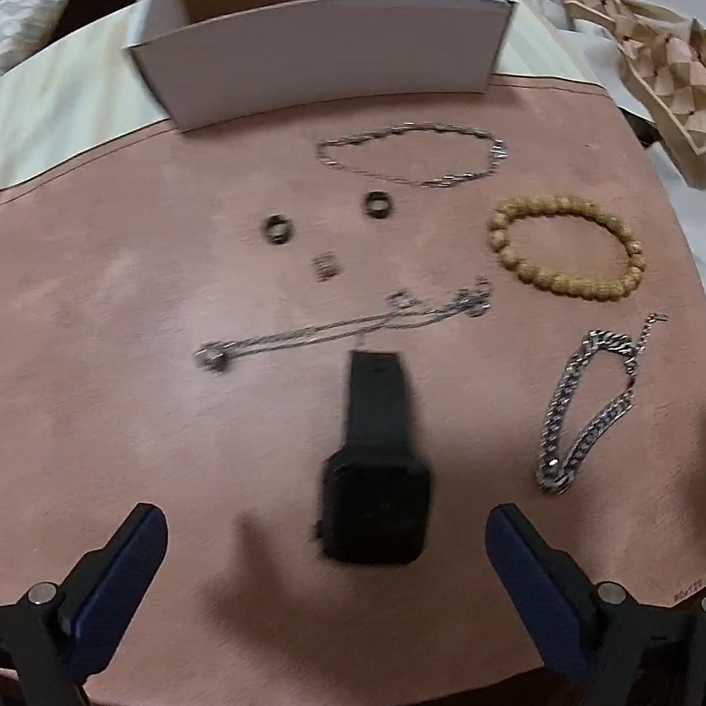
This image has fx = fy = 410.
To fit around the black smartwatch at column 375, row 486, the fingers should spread 0.03 metres.
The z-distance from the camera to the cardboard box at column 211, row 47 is 0.13 metres.
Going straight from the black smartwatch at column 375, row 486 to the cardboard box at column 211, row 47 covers 0.19 metres.
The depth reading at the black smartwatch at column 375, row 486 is 0.11 metres.
